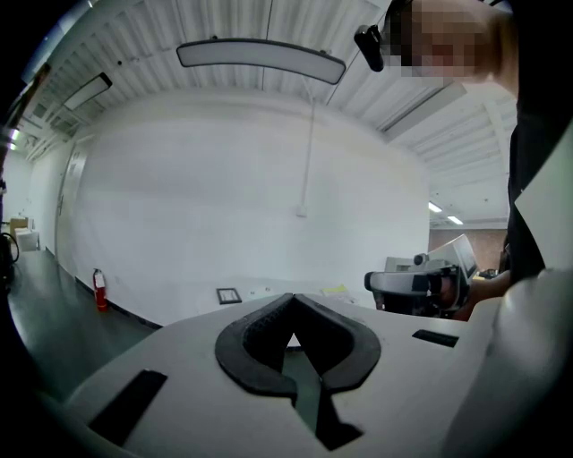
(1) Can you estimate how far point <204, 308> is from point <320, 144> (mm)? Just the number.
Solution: 1461
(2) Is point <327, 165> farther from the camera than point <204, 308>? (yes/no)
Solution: Yes
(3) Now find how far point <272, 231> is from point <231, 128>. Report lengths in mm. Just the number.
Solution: 974
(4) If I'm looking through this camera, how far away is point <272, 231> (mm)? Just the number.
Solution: 1027
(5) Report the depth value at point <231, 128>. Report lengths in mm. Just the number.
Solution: 967
